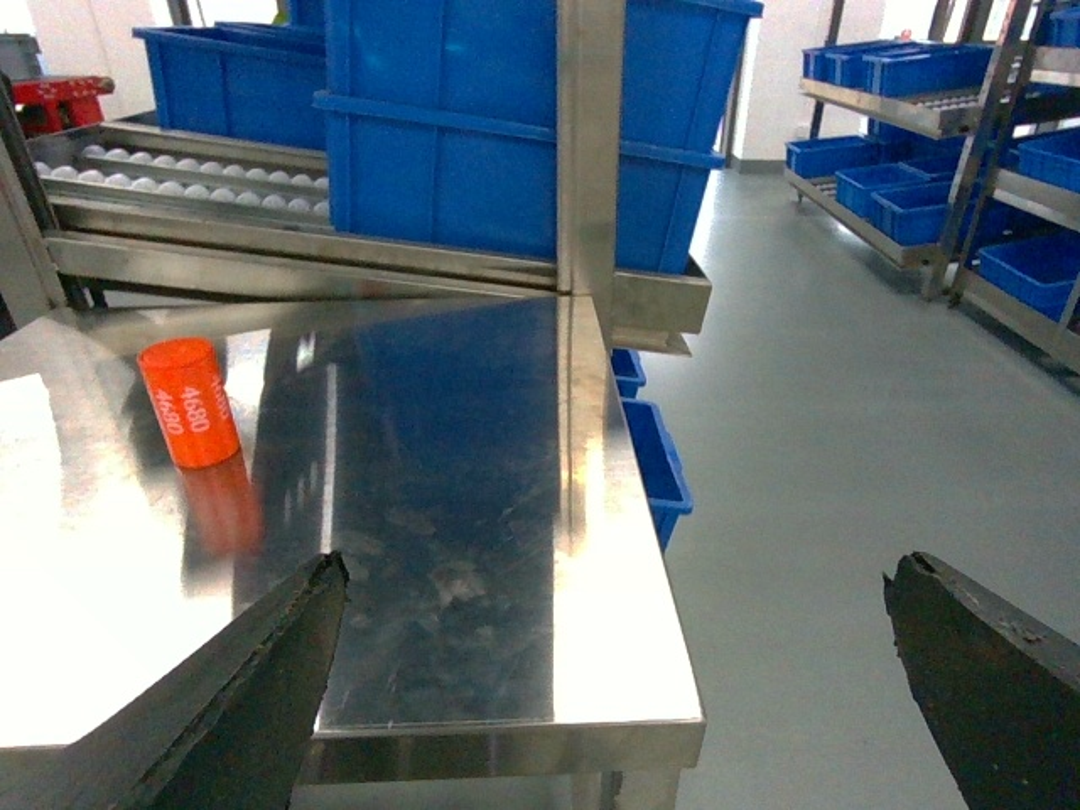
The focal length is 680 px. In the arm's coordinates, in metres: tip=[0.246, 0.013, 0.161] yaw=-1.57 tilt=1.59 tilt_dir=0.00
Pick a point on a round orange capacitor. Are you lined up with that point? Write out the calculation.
Round orange capacitor: at (181, 375)
Going straight down, the gripper lands: below the image
Offset right in the image ≈ -0.258 m
Offset up in the image ≈ 0.323 m
Image right, in the arm's axes = (cos(yaw), sin(yaw)) = (cos(-1.57), sin(-1.57)) = (0.001, -1.000)
Image up, in the arm's axes = (-sin(yaw), cos(yaw)) = (1.000, 0.001)
Move = offset right × image right + offset up × image up = -0.258 × (0.001, -1.000) + 0.323 × (1.000, 0.001) = (0.323, 0.258) m
Goal = tip + move = (0.246, 0.013) + (0.323, 0.258) = (0.569, 0.271) m
Distance to move = √(0.323² + 0.258²) = 0.413 m
Lined up (within 0.02 m)? 0.413 ≥ 0.02, so no
